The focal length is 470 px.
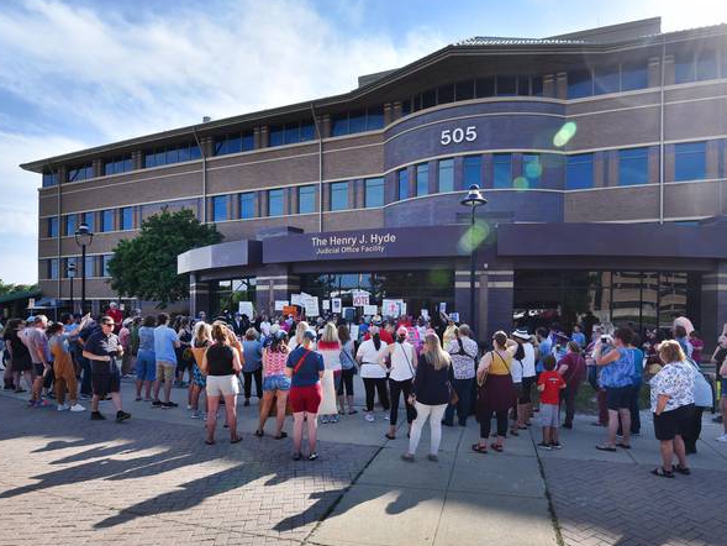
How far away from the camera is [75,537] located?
180 inches

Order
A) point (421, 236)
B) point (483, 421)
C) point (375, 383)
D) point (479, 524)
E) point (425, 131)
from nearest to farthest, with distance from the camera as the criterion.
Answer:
1. point (479, 524)
2. point (483, 421)
3. point (375, 383)
4. point (421, 236)
5. point (425, 131)

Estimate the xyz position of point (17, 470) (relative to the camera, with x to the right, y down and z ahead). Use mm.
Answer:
(-4460, 2556, 6396)

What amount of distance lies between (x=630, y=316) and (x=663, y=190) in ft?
24.6

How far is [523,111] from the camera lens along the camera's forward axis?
76.9ft

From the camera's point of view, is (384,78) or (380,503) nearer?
(380,503)

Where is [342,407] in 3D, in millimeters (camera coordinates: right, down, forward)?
(-405, 2726, 9531)

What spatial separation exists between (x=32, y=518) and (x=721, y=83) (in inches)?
1146

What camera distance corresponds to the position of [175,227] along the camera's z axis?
1319 inches

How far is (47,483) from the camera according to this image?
5.89 metres

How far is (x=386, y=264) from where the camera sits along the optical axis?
71.1 ft

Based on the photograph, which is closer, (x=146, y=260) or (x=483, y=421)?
(x=483, y=421)

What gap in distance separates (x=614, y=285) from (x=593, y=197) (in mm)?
6106

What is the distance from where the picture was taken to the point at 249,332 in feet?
30.8

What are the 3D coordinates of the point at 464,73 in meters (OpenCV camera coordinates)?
(5.41, -10.58, 24.47)

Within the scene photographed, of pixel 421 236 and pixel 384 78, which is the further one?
pixel 384 78

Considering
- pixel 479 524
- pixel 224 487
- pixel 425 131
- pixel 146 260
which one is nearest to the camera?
pixel 479 524

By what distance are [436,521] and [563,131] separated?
77.2 feet

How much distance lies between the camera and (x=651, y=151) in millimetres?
22596

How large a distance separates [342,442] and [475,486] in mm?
2512

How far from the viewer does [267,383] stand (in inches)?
289

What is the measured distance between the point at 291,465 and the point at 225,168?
32.1 metres

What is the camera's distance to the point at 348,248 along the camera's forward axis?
21341 millimetres
